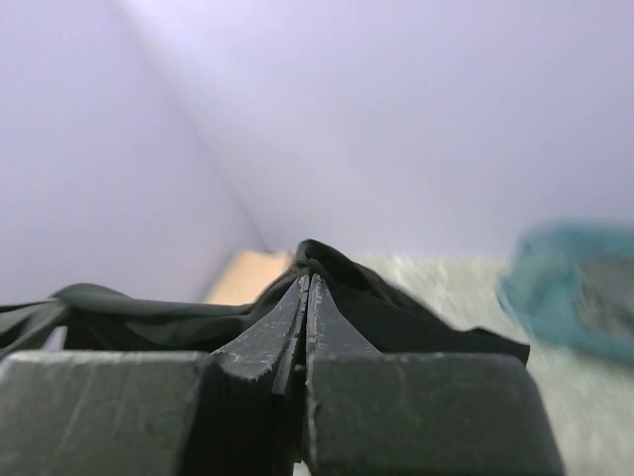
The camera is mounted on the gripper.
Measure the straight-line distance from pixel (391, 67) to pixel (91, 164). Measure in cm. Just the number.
66.5
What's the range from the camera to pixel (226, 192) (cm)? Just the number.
115.1
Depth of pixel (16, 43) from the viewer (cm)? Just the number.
73.0
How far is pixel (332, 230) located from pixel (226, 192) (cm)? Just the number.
34.6
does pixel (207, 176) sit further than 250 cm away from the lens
No
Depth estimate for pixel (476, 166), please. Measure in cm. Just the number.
73.2
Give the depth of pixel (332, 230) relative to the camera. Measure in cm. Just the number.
105.3
